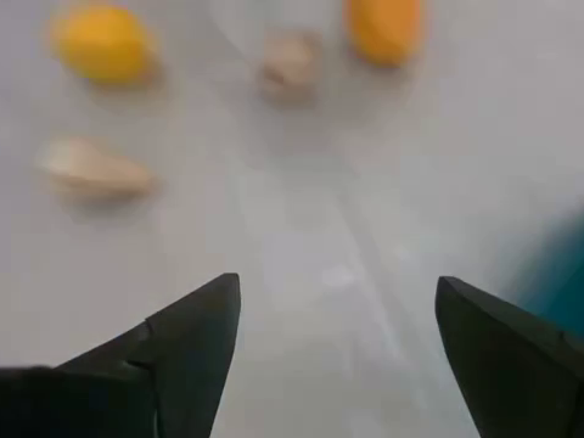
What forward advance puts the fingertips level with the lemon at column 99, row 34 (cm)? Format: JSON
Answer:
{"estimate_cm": 18.5}
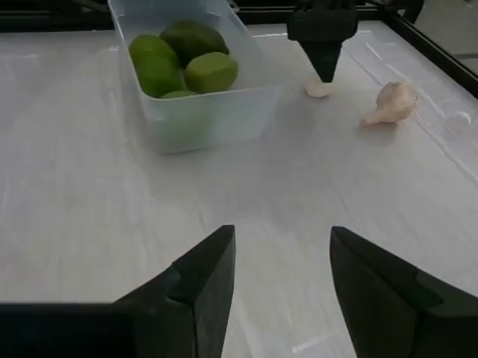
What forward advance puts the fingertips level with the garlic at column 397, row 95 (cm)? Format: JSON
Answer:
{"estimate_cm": 26.9}
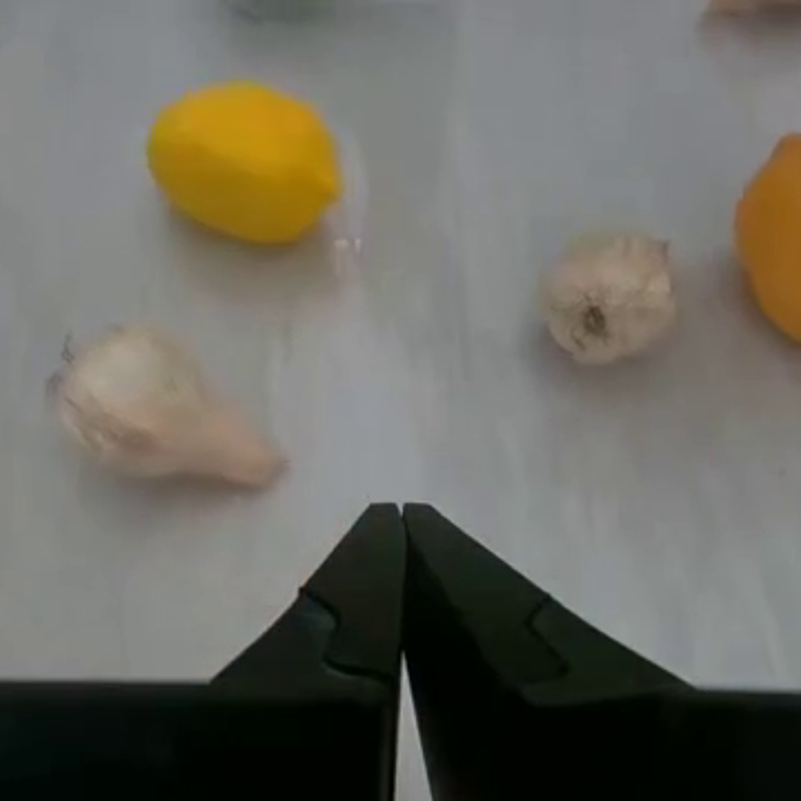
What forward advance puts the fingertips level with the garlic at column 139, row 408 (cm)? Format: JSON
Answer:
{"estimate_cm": 8.2}
